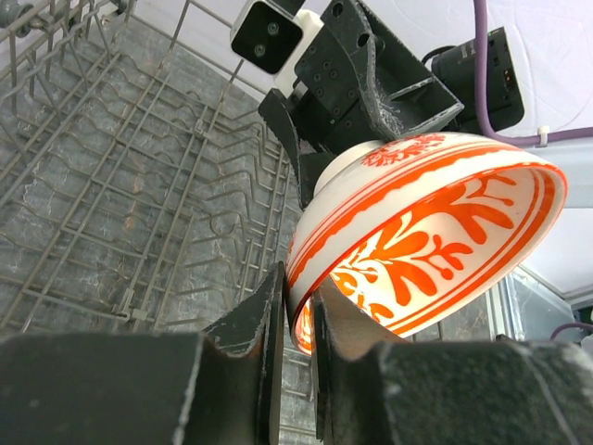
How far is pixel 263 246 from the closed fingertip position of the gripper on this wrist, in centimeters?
27.2

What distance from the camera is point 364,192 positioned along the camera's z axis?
0.375ft

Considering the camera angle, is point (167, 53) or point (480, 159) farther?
point (167, 53)

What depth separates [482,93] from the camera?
0.258 m

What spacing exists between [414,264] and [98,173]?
31.2 centimetres

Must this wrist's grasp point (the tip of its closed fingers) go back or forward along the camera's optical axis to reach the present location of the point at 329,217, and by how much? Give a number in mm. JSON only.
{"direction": "back", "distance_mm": 30}

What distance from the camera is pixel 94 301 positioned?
0.297 metres

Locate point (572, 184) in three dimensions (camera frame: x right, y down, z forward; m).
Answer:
(0.210, -0.031, 0.279)

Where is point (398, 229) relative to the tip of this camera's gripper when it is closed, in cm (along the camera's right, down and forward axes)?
(4.9, -1.6, 2.9)

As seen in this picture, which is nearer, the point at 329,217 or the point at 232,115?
the point at 329,217

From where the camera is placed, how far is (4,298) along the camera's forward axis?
0.873 feet

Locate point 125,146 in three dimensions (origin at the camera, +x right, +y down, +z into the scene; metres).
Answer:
(-0.185, -0.081, 0.378)

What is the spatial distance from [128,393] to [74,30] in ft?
1.465

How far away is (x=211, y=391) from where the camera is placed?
4.5cm

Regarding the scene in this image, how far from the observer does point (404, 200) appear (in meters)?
0.105

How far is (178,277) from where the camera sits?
346 millimetres

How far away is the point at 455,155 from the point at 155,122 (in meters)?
0.388

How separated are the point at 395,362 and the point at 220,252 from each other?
0.364 metres

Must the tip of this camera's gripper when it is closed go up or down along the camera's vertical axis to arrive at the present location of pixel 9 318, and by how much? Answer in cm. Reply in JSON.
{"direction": "down", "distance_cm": 5.0}

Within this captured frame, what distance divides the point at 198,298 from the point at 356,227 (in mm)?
273

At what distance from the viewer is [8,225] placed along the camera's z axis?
0.289 meters

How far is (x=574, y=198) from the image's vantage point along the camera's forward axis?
0.286 m

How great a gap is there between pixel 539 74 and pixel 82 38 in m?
0.579

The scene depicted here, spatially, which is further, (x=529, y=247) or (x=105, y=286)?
(x=105, y=286)

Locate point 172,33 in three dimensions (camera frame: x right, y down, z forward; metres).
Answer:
(-0.186, -0.274, 0.519)

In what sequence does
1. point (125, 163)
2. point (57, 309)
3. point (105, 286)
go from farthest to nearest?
point (125, 163), point (105, 286), point (57, 309)

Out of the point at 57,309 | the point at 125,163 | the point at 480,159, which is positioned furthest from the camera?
the point at 125,163
